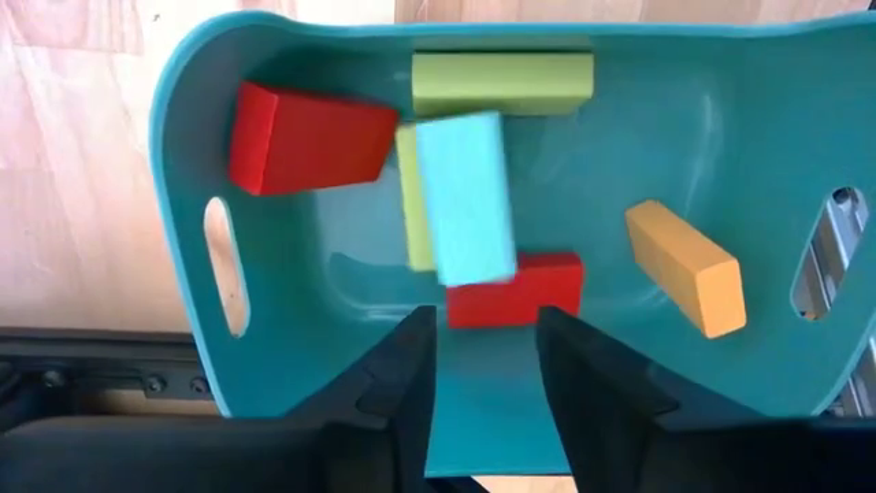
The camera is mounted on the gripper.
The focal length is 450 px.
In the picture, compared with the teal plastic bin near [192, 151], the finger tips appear lower.
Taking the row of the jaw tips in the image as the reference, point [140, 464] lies below it.
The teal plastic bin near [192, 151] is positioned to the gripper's left.
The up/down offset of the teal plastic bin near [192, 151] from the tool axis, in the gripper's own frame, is 4.0 centimeters up.
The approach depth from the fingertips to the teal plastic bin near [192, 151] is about 2.1 centimeters.
